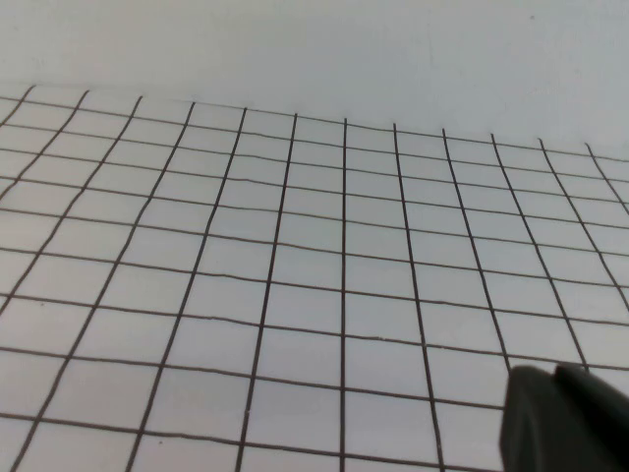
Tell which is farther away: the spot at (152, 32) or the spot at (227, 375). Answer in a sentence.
That would be the spot at (152, 32).
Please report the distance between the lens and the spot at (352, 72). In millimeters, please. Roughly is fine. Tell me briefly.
Looks like 566 millimetres.
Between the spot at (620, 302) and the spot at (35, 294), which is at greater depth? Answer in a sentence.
The spot at (620, 302) is further.
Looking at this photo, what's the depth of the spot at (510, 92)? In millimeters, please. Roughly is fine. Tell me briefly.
Somewhere near 581 millimetres.
